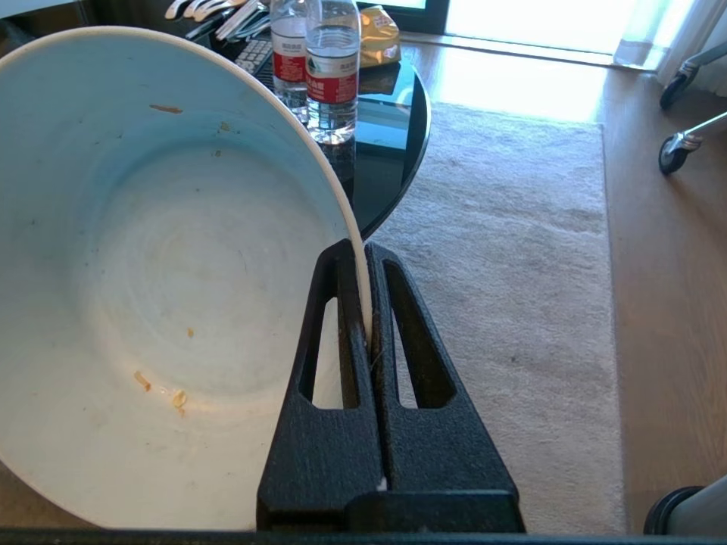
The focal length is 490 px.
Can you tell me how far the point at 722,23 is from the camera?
1.456 metres

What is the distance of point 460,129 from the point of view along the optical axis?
4.797ft

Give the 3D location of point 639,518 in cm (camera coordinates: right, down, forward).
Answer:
(41.1, 36.9, 76.3)

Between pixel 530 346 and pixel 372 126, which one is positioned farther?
pixel 530 346

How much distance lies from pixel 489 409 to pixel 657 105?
4.032ft

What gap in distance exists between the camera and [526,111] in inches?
60.14

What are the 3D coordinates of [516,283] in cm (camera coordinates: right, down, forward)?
(31.8, 2.4, 106.4)

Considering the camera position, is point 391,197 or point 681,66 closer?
point 391,197

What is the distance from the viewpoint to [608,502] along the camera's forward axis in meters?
0.773

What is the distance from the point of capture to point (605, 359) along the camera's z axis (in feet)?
3.108

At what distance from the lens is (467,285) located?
3.471 ft

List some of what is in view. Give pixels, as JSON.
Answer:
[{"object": "dish", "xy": [122, 281]}]

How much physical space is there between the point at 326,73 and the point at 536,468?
2.212ft

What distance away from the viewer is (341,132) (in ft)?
2.050

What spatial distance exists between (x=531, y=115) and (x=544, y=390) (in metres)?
0.936

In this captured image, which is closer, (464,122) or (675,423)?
(675,423)

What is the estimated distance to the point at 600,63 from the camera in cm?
173.4

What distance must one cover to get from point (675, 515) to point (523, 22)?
171.0cm
